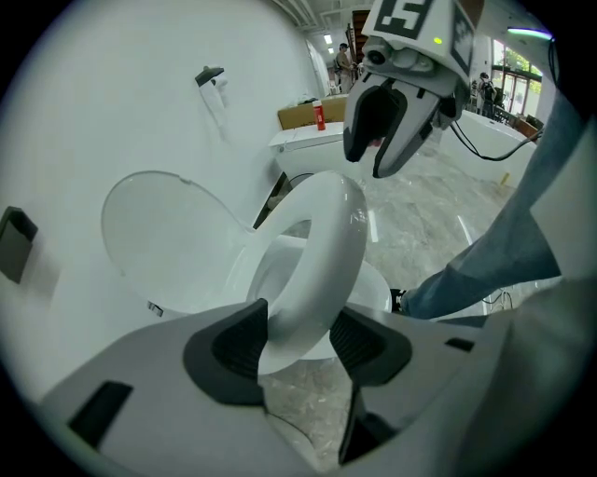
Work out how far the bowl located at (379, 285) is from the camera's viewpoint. 321 mm
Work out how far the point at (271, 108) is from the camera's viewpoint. 1114 mm
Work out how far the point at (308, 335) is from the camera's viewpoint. 74 mm
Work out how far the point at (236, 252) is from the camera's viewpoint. 465 mm
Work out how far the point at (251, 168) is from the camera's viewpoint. 988 mm
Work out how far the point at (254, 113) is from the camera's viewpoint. 914 mm
